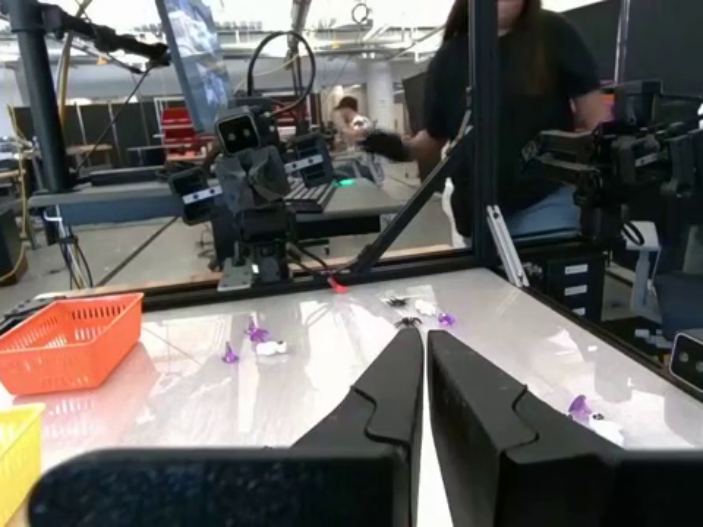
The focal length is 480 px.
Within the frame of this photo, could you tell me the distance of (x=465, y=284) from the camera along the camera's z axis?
0.723 m

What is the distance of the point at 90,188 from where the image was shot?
1.104m

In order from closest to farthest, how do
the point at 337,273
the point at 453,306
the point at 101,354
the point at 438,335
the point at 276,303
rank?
the point at 438,335
the point at 101,354
the point at 453,306
the point at 276,303
the point at 337,273

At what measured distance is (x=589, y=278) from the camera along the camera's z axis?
0.842 metres

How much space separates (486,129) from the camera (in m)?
0.751

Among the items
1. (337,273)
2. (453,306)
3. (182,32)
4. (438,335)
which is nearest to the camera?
(438,335)

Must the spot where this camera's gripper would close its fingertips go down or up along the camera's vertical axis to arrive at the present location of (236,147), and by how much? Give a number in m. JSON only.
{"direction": "up", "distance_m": 0.160}

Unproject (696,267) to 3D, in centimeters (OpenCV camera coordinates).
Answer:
(126.9, 1.3, 165.4)

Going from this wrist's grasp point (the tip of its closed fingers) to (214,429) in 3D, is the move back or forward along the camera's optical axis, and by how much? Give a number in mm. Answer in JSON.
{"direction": "forward", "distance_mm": 313}

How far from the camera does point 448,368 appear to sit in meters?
0.083

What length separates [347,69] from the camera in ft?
13.479

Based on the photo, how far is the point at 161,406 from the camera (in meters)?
0.466

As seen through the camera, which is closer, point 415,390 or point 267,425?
point 415,390

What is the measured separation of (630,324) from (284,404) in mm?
1429

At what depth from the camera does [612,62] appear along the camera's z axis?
111.28 inches

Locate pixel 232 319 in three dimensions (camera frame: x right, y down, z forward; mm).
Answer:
(-164, 78, 666)

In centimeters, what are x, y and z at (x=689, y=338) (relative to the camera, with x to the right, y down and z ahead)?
(30.2, 6.7, 40.2)

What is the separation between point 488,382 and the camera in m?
0.076

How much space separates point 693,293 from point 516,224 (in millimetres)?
891

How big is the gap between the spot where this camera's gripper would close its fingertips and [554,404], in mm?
355

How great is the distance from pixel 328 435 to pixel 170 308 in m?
0.721

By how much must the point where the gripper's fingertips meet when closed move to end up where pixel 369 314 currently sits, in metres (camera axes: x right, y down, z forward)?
(0.008, 0.048, 0.532)

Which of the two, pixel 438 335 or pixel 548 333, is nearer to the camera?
pixel 438 335

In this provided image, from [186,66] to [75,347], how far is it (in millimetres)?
704

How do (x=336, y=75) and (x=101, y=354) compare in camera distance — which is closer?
(x=101, y=354)

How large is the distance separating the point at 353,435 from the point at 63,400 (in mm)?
534

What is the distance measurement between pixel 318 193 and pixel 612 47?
101.21 inches
